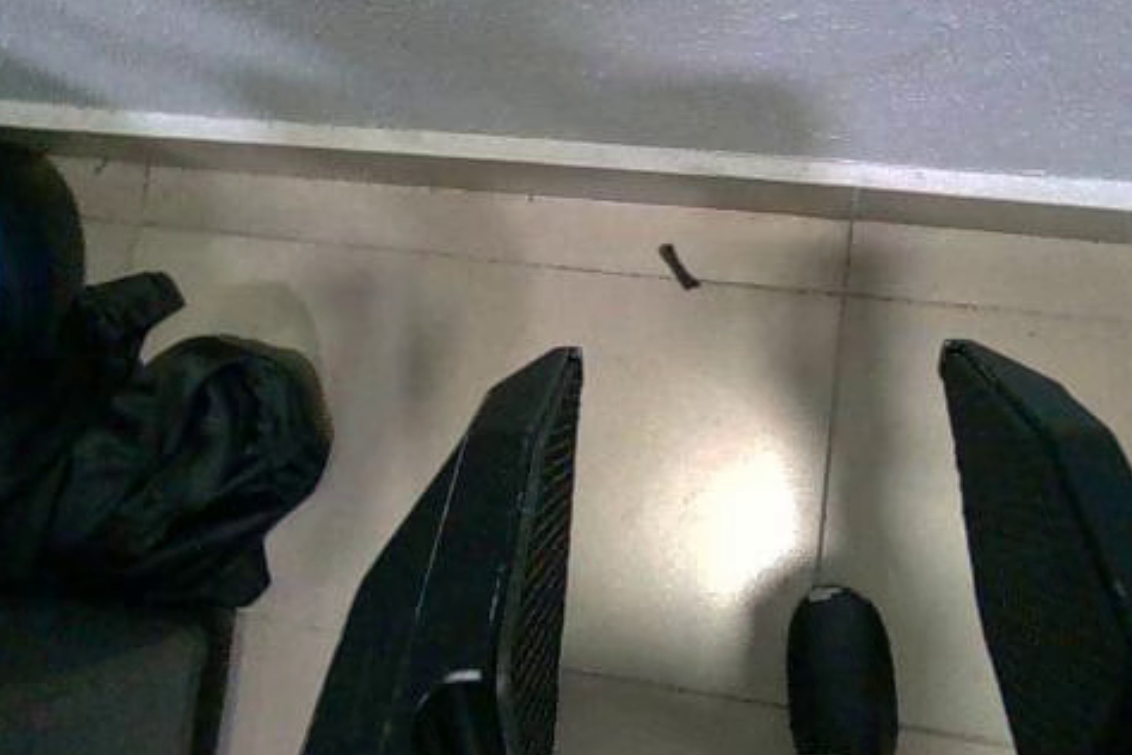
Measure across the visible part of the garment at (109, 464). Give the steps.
Real size ≈ 23.4 cm
Edge pixels: (105, 594), (116, 283)
Size in the image = √((116 − 105)² + (594 − 283)²) = 311 px
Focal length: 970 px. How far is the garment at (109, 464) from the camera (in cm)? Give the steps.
Distance from the camera = focal length × real size / size in the image = 970 × 23.4 / 311 = 73.0 cm
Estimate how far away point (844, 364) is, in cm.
70.0
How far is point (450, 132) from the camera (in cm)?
64.7
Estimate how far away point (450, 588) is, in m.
0.073
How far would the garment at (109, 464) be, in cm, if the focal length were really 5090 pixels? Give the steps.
Distance from the camera = focal length × real size / size in the image = 5090 × 23.4 / 311 = 383.0 cm
